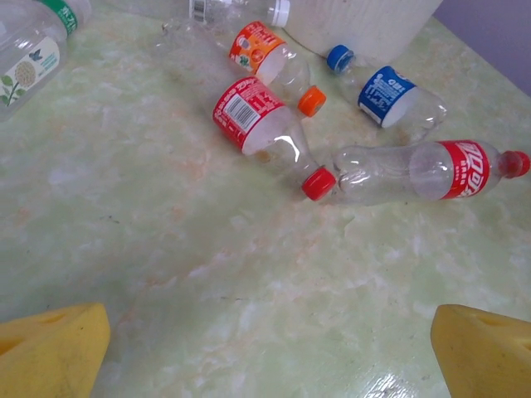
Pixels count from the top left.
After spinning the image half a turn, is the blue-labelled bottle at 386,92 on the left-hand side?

yes

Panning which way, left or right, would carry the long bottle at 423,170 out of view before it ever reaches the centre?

left

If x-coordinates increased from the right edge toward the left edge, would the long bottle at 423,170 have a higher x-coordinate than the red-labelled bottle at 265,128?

no

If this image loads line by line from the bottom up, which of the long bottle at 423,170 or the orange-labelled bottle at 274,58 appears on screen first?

the long bottle

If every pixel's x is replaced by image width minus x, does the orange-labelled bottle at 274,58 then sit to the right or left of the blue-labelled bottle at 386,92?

right

